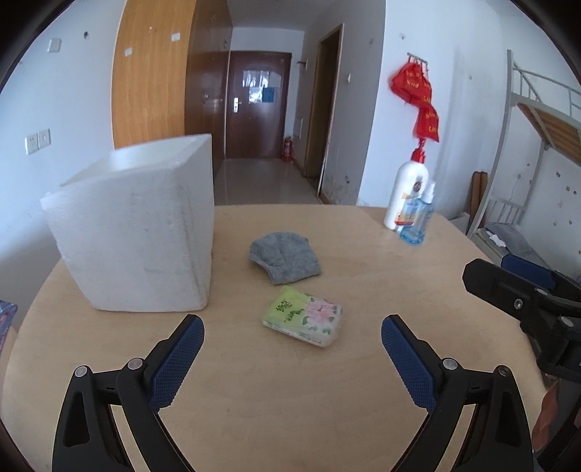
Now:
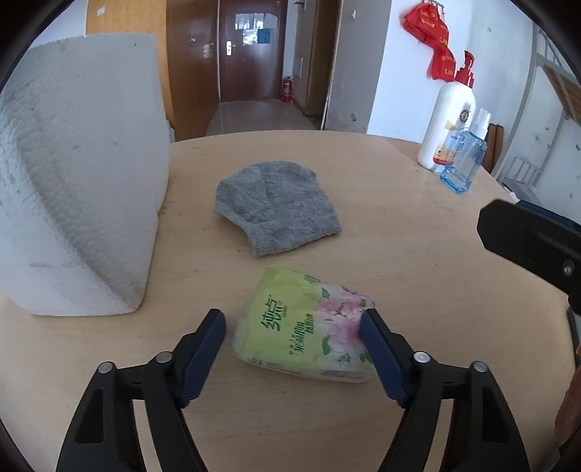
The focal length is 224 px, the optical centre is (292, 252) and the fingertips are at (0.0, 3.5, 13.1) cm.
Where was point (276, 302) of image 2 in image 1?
[286, 302]
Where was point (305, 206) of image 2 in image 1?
[301, 258]
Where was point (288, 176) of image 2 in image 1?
[292, 241]
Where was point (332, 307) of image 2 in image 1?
[315, 307]
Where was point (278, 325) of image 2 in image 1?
[287, 313]
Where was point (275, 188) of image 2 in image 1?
[284, 247]
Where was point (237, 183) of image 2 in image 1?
[263, 243]
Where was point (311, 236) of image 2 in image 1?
[304, 275]
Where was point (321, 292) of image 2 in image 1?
[310, 299]
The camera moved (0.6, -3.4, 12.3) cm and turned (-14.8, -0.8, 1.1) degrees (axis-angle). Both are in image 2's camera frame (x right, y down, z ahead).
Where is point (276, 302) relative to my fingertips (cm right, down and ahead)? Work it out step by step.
Match in image 1: (286, 302)
Lens distortion: small
Corrected for the turn = (286, 302) rotated by (14.8, 0.8, -1.1) degrees = (290, 243)
Shift in y = 243 − 302 = -59 px
Pixels from centre = 243 − 252 = -9 px
Depth = (focal length × move down − pixels from centre × move ahead) / shift = (224 × (-3.4) − (-9) × 12.3) / (-59) = (-761.6 − (-110.7)) / (-59) = -650.9 / (-59) = 11.0 cm
Right of the camera = (x − centre x) × depth / focal length = (276 − 292) × 11.0 / 224 = -0.8 cm
Down from the camera = (y − centre y) × depth / focal length = (302 − 252) × 11.0 / 224 = 2.5 cm
From the fingertips = (right, down, depth) − fingertips = (-0.8, 2.5, 11.0) − (0.0, 3.5, 13.1) = (-0.8, -1.0, -2.1) cm
Between the fingers? maybe
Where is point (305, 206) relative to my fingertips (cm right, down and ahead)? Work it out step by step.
Match in image 1: (301, 258)
Lens distortion: small
Corrected for the turn = (301, 258) rotated by (14.8, 0.8, -1.1) degrees = (304, 199)
Shift in y = 199 − 206 = -7 px, too small to triangulate
Depth by eye ≈ 16.7 cm
Right of the camera ≈ 1.0 cm
Down from the camera ≈ -3.6 cm
From the fingertips = (right, down, depth) − fingertips = (1.0, -3.6, 16.7) − (0.0, 3.5, 13.1) = (1.0, -7.1, 3.6) cm
Between the fingers? no
